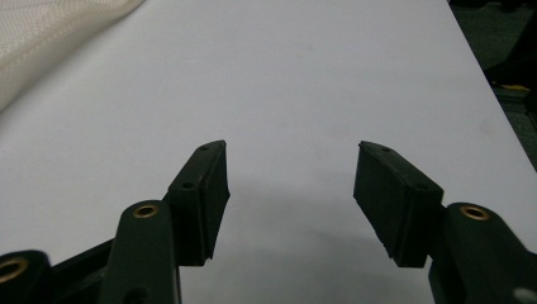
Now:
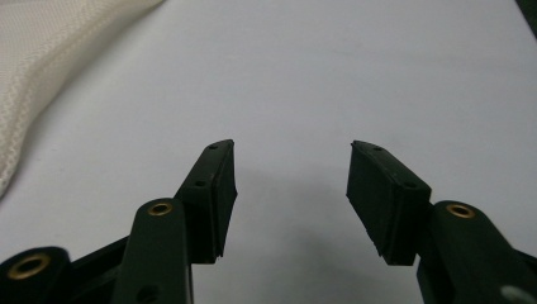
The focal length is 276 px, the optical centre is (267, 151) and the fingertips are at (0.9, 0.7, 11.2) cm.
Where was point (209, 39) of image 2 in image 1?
[172, 47]
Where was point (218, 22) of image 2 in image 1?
[182, 31]
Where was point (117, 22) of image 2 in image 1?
[79, 31]
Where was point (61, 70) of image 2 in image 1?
[17, 74]
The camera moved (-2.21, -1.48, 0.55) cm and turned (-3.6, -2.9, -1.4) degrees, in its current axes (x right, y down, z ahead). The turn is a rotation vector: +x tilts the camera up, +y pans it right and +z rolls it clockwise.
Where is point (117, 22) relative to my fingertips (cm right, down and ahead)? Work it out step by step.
Same point in image 1: (79, 31)
Lens distortion: small
Corrected for the turn = (79, 31) rotated by (3.6, 2.9, 1.4) degrees = (97, 10)
Parallax in x = 97 - 117 = -20 px
Pixels from centre = 97 - 267 = -170 px
Depth = (focal length · move right - pixels from centre · move ahead) / parallax = (276 · (-2.21) - (-170) · 0.55) / (-20) = (-609.96 - (-93.5)) / (-20) = -516.46 / (-20) = 25.8 cm
Right of the camera ≈ -14.2 cm
Down from the camera ≈ -12.2 cm
Offset = (right, down, depth) - fingertips = (-14.2, -12.2, 25.8) - (0.9, 0.7, 11.2) = (-15.1, -12.9, 14.6) cm
Between the fingers? no
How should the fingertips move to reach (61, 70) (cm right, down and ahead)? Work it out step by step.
Same point in image 1: (17, 74)
Lens distortion: small
Corrected for the turn = (17, 74) rotated by (3.6, 2.9, 1.4) degrees = (39, 53)
Parallax in x = 39 - 61 = -22 px
Pixels from centre = 39 - 267 = -228 px
Depth = (focal length · move right - pixels from centre · move ahead) / parallax = (276 · (-2.21) - (-228) · 0.55) / (-22) = (-609.96 - (-125.4)) / (-22) = -484.56 / (-22) = 22.0 cm
Right of the camera ≈ -16.6 cm
Down from the camera ≈ -6.6 cm
Offset = (right, down, depth) - fingertips = (-16.6, -6.6, 22.0) - (0.9, 0.7, 11.2) = (-17.5, -7.3, 10.8) cm
Between the fingers? no
